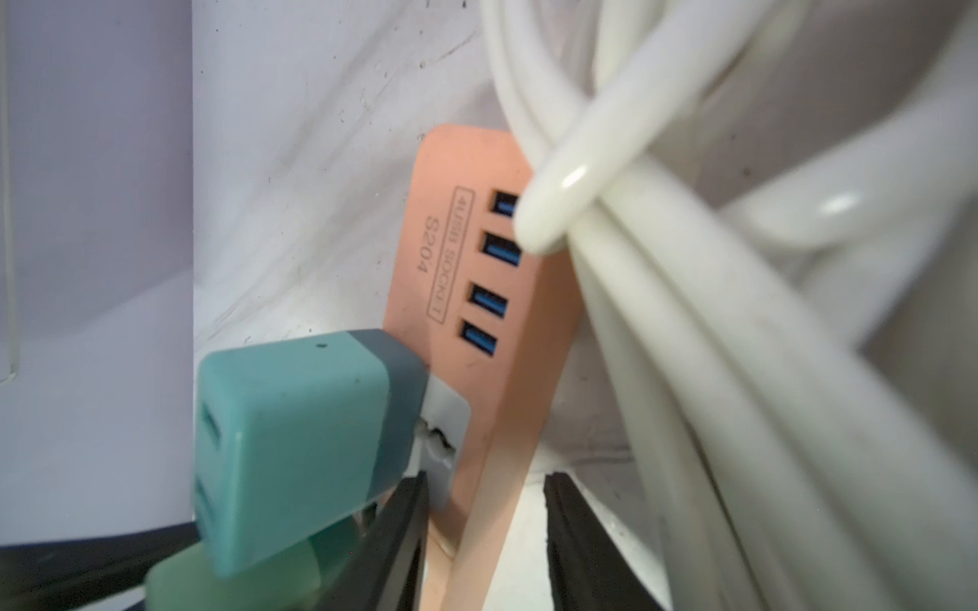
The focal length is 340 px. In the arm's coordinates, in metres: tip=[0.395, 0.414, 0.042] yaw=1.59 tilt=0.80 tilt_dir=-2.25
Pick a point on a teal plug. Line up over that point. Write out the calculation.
Teal plug: at (310, 406)
Spot straight below the gripper: (485, 493)
Error right in the picture ≈ -0.012 m
Error up in the picture ≈ 0.029 m
Picture right, in the arm's axes = (cos(yaw), sin(yaw)) = (cos(1.59), sin(1.59)) = (-0.019, 1.000)
Picture up, in the arm's axes = (-sin(yaw), cos(yaw)) = (-1.000, -0.019)
Move = error right · picture right + error up · picture up = -0.012 · (-0.019, 1.000) + 0.029 · (-1.000, -0.019) = (-0.029, -0.013) m
Target = tip + move = (0.395, 0.414) + (-0.029, -0.013) = (0.366, 0.401) m
Distance to move = √((-0.029)² + (-0.013)²) = 0.032 m
Lined up to begin with (within 0.02 m)? 0.032 ≥ 0.02, so no
